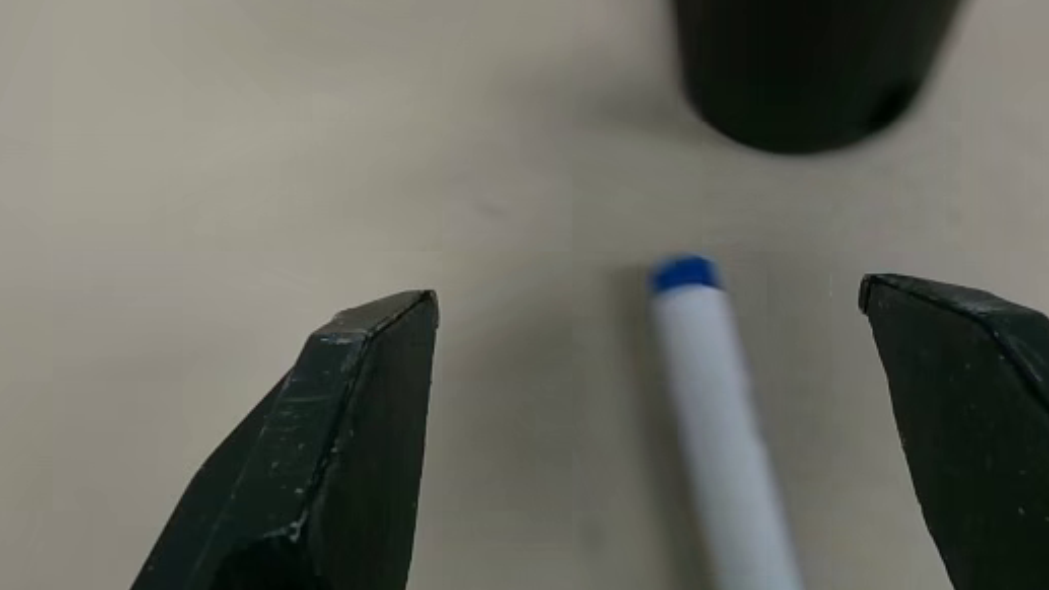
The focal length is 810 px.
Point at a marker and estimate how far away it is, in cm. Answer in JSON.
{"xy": [729, 447], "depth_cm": 13.4}
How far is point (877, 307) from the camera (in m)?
0.10
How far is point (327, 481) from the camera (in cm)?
6.3
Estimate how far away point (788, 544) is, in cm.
13.1
